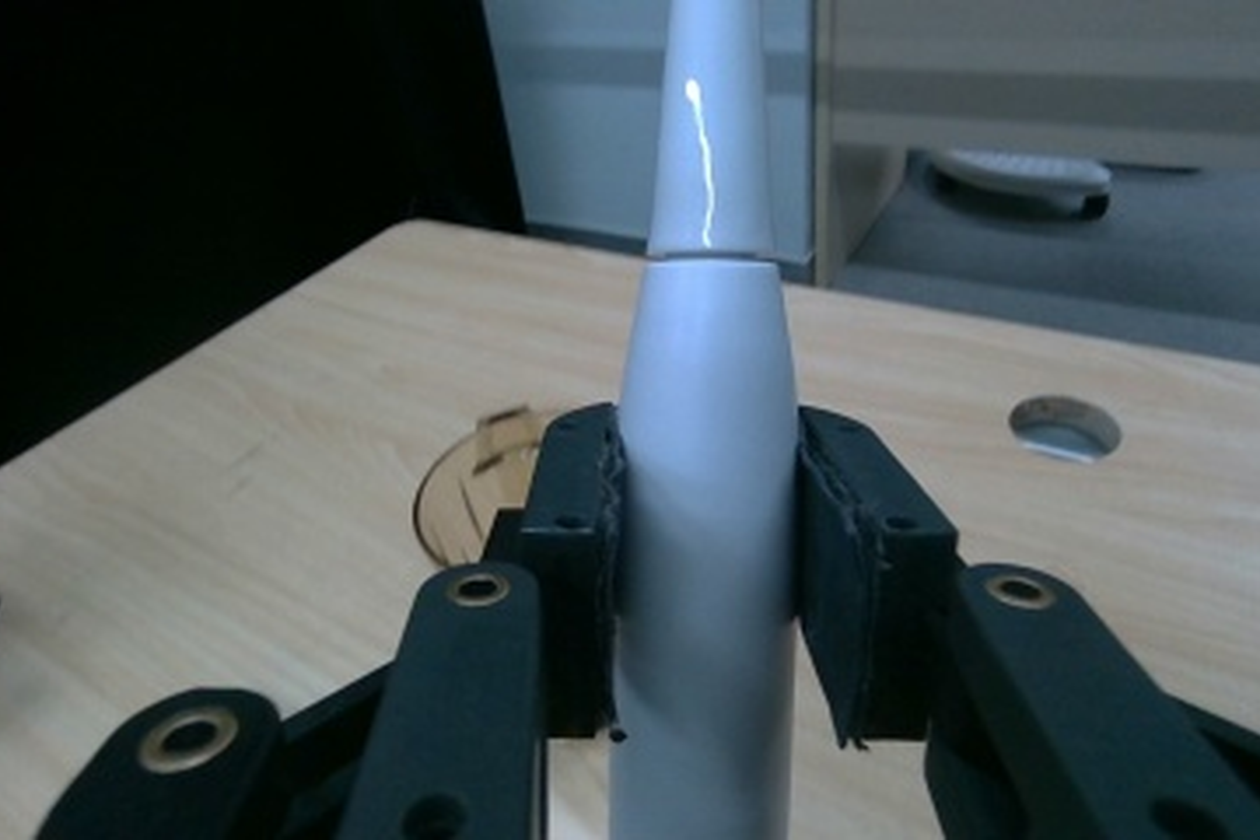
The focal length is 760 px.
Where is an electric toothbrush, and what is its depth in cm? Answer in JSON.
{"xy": [705, 523], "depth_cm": 9.0}
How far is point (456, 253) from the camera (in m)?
0.619
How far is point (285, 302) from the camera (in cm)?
59.0
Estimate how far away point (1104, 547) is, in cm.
31.6
